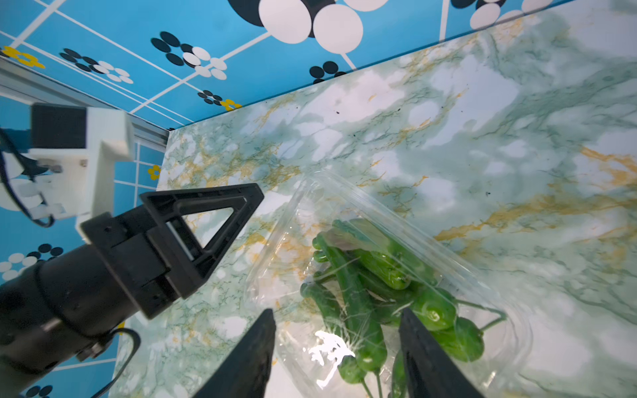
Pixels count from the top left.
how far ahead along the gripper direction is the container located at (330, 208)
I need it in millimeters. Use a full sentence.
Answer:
Looking down the gripper's axis, the fingertips are behind the container located at (330, 208) by 152 mm.
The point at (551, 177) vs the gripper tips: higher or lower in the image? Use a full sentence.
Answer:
In the image, the point at (551, 177) appears higher than the gripper tips.
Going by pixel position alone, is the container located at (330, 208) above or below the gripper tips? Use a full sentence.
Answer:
The container located at (330, 208) appears above the gripper tips in the picture.
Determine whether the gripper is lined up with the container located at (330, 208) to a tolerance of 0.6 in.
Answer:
no
